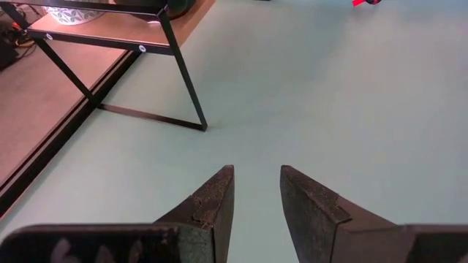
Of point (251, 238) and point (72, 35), point (72, 35) is higher.
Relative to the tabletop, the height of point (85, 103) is 1.6 centimeters.
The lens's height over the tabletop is 27.1 centimeters.
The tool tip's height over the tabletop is 17.1 centimeters.
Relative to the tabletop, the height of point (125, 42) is 14.4 centimeters.
